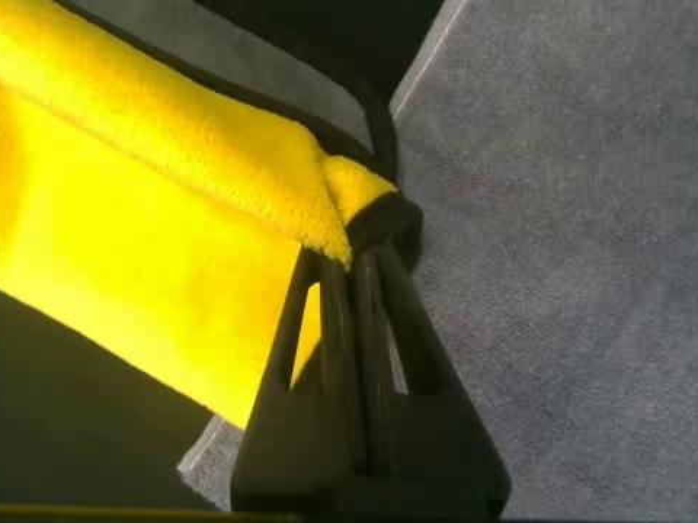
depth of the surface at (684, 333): 188 mm
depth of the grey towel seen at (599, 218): 184 mm
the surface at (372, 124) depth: 181 mm
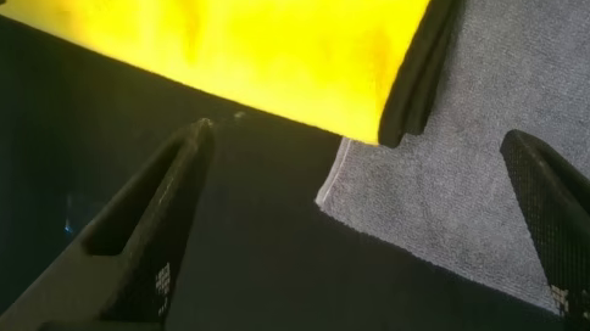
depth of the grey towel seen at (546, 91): 195 mm
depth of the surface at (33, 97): 306 mm
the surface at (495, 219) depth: 217 mm
